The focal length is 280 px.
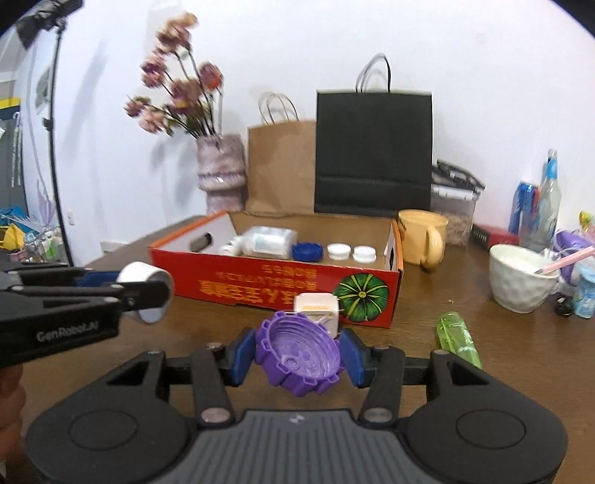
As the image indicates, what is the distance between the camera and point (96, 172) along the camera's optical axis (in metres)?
1.02

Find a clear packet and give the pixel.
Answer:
(269, 242)

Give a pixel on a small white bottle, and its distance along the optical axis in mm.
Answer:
[231,247], 470 mm

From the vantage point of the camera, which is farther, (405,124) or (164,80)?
(164,80)

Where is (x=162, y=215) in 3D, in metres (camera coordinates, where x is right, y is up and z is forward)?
(-0.518, 0.204, 0.954)

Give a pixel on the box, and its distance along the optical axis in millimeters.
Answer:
(275, 285), 310 millimeters

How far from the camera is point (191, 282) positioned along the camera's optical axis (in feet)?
1.14

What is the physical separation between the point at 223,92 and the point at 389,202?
22.85 inches

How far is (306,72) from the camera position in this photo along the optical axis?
588mm

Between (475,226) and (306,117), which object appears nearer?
(475,226)

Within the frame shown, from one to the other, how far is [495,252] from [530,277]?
0.304 feet

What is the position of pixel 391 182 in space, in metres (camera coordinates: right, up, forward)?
(0.192, 0.179, 0.534)

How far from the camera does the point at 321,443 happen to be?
4.7 centimetres

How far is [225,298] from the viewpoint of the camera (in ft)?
1.12

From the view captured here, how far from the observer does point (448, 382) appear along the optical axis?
2.59 inches

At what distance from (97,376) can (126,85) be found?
113.8 cm

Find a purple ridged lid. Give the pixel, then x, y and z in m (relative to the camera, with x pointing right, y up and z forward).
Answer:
[298,354], at (0.000, -0.043, 0.135)

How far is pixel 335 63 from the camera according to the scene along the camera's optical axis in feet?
1.82

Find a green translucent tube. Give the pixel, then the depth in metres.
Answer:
[459,339], 0.225 metres

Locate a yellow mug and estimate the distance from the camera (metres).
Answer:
[422, 240], 0.431 metres

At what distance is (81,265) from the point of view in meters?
1.39

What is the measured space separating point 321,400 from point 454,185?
1.650 ft

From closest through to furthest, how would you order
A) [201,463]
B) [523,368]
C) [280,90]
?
[201,463] → [523,368] → [280,90]
